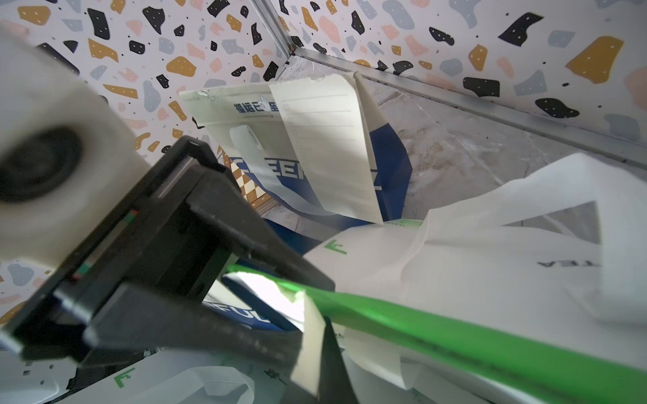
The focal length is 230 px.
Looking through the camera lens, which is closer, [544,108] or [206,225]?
[206,225]

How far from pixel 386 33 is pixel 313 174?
0.35 metres

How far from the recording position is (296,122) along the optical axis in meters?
0.18

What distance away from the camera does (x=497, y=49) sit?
1.008 ft

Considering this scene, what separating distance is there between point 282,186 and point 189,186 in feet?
0.54

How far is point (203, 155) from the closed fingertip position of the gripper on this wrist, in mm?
100

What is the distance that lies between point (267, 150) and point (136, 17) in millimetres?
487

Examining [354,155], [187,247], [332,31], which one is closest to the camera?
[187,247]

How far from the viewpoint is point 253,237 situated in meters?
0.10

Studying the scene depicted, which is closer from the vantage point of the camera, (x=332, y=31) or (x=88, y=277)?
(x=88, y=277)

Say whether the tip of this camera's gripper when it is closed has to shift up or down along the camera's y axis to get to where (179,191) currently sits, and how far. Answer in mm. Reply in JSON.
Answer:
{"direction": "up", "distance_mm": 55}

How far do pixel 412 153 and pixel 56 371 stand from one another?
2.194 ft

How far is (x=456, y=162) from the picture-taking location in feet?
1.14

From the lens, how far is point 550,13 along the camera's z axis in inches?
9.63

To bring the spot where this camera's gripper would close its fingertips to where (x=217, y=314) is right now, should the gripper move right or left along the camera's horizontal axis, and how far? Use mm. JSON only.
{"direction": "left", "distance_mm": 42}

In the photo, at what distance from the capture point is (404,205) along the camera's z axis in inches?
14.12

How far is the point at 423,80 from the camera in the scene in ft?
1.44

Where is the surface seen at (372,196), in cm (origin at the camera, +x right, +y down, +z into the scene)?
(4.6, -0.3, 19.2)

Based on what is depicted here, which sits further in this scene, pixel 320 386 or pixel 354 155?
pixel 354 155

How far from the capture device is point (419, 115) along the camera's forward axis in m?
0.40

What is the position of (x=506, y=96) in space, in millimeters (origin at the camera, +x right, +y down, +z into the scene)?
(292, -151, 352)

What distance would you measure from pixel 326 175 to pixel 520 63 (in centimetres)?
31.6

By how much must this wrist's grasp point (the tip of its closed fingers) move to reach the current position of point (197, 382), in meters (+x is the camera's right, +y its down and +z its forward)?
(-0.132, 0.132, 0.149)

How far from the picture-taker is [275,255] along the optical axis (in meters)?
0.10

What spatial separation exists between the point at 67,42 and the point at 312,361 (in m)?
0.67

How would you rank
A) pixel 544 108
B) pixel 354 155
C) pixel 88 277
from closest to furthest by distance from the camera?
pixel 88 277, pixel 354 155, pixel 544 108

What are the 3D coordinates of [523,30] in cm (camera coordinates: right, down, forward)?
(24.6, -19.0, 27.1)
